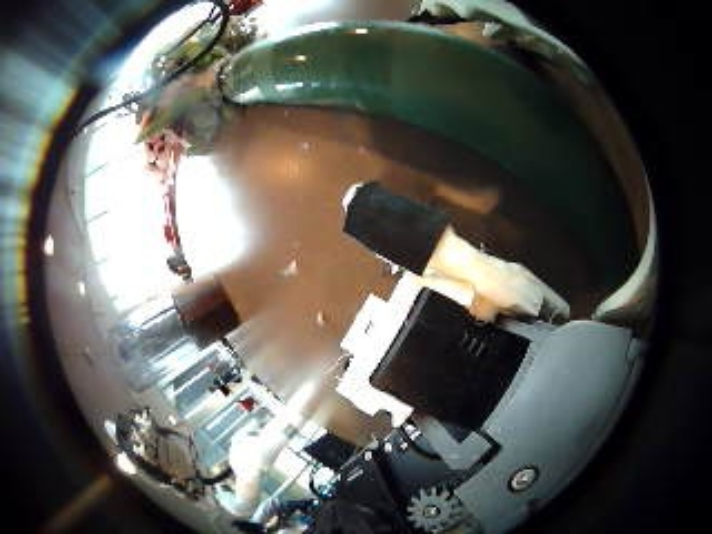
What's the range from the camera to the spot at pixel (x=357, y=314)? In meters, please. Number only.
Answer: 0.10
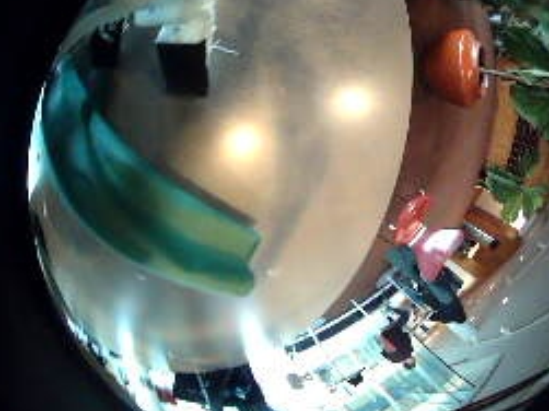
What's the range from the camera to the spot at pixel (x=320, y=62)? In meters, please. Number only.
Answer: 0.05
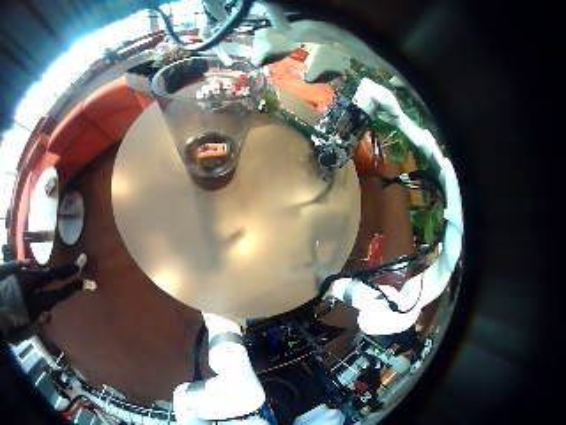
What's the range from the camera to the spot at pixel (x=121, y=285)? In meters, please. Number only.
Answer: 1.00
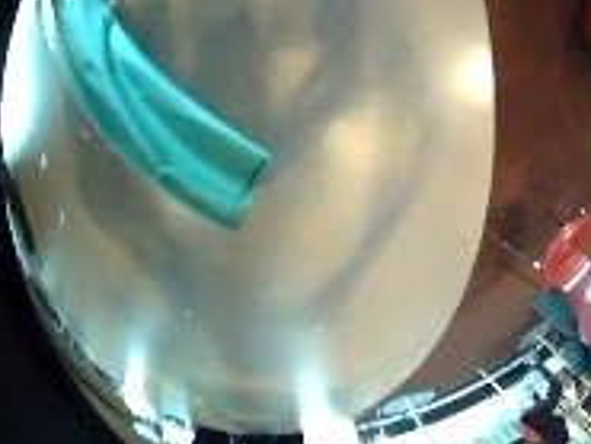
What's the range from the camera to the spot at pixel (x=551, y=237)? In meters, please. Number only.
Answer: 1.10
